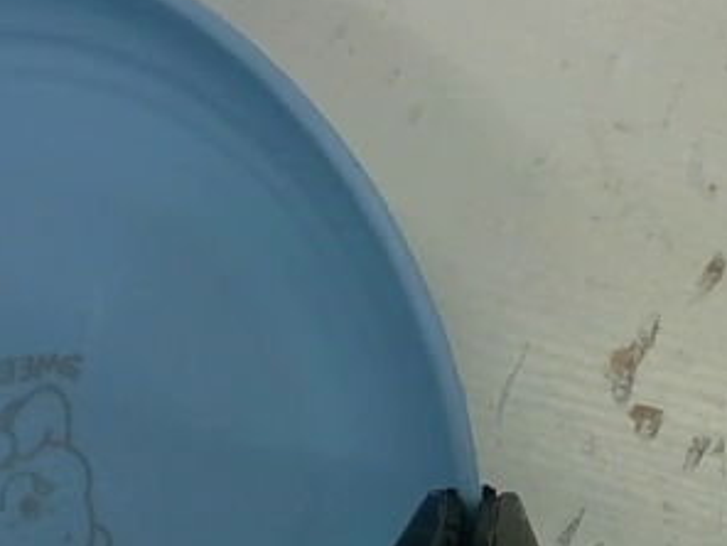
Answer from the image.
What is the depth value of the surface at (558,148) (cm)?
22.4
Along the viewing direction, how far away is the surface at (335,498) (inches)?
6.2
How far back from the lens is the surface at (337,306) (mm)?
155
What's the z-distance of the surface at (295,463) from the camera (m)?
0.160
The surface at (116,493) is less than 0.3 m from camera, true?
Yes
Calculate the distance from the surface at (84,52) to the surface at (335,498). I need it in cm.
8.0
